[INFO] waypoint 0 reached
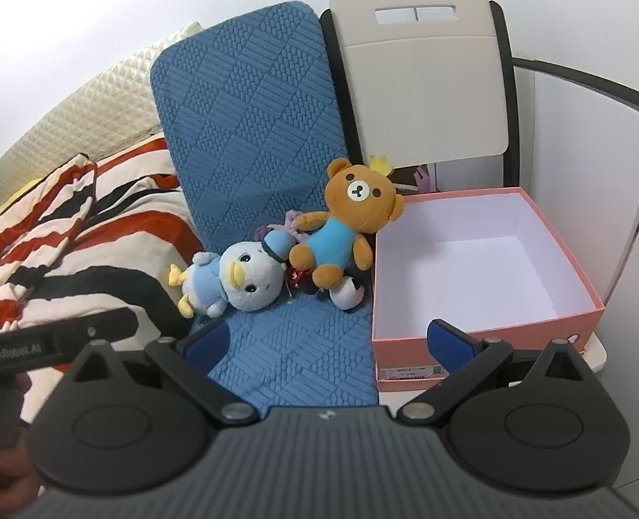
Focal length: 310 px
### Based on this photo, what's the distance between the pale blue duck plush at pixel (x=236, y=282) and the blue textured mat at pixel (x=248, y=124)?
Roughly 27 cm in a straight line.

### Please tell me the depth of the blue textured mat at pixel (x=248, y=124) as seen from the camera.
48 cm or so.

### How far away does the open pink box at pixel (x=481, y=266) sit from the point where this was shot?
The open pink box at pixel (x=481, y=266) sits about 49 cm away.

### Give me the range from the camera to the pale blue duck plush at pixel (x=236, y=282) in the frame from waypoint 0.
The camera is 50 cm from the pale blue duck plush at pixel (x=236, y=282) in the frame from waypoint 0.

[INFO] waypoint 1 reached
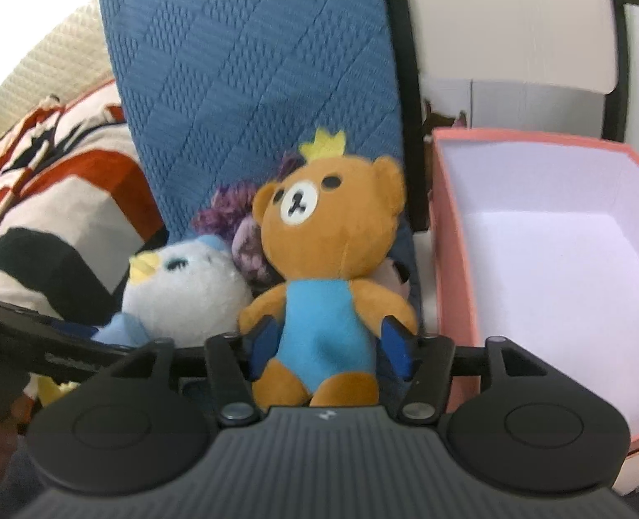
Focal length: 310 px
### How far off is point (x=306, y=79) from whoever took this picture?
It's roughly 27 cm from the lens.

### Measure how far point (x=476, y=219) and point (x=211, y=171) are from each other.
That's roughly 33 cm.

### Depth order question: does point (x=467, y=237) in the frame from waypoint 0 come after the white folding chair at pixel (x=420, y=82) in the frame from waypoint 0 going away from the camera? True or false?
True.

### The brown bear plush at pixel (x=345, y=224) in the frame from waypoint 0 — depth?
45 cm, roughly.

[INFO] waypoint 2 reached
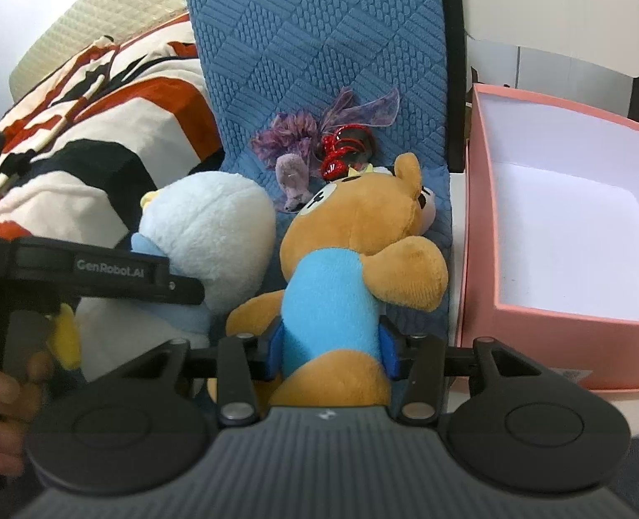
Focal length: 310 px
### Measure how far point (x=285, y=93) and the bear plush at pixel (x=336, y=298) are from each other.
That's roughly 34 cm.

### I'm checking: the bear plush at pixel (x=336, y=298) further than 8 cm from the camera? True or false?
True.

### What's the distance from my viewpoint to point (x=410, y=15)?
It's roughly 24 cm from the lens.

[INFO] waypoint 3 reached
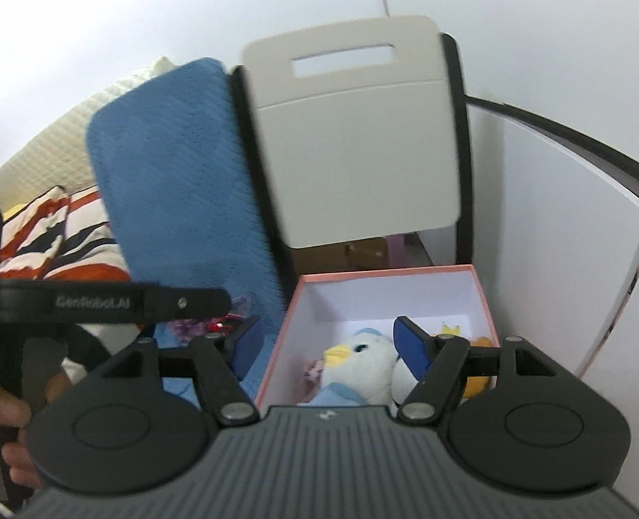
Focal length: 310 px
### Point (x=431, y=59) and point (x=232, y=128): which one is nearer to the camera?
Point (x=431, y=59), by the look of it.

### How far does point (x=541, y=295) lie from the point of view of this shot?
It's about 35 cm away.

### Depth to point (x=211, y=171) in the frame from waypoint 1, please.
Approximately 37 cm.

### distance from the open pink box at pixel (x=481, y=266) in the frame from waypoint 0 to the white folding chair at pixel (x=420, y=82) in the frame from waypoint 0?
Roughly 33 cm.

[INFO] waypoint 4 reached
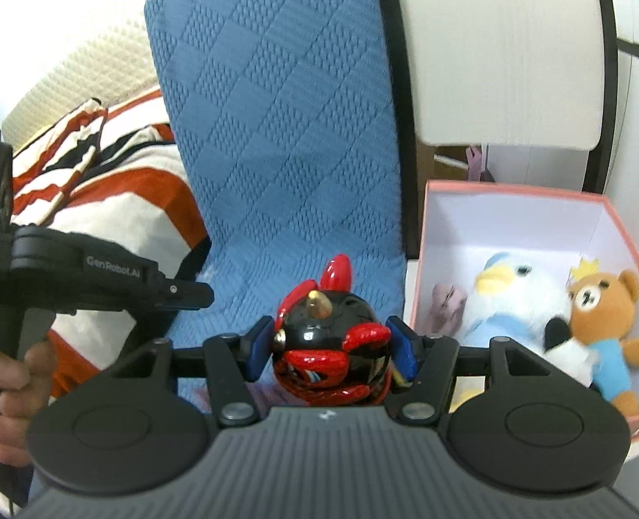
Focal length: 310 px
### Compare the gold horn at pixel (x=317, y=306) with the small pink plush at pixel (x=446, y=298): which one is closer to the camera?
It's the gold horn.

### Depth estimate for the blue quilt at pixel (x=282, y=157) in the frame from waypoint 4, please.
Somewhere near 41 cm.

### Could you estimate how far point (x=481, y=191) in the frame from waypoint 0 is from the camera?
It's roughly 48 cm from the lens.

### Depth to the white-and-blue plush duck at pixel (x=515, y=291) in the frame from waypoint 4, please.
23 cm from the camera.

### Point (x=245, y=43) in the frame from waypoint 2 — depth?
Its depth is about 33 cm.

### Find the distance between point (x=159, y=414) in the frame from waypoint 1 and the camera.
It's about 5 cm away.

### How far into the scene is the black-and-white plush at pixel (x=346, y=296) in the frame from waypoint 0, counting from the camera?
Somewhere near 47 cm.

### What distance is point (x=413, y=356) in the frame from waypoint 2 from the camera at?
It's 9 cm away.

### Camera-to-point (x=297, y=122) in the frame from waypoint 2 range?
The camera is 36 cm from point (x=297, y=122) in the frame from waypoint 2.

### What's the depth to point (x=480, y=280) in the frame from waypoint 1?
Approximately 28 cm.

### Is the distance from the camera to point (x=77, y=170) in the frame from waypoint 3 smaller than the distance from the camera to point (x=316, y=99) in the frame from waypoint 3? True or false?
False.

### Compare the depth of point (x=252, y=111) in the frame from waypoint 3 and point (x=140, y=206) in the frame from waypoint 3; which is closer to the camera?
Point (x=252, y=111) in the frame from waypoint 3 is closer.

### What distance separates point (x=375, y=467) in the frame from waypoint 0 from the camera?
Estimated at 4 cm.

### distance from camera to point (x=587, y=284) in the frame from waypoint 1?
Estimated at 24 cm.

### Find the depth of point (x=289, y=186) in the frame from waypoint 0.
It's about 53 cm away.

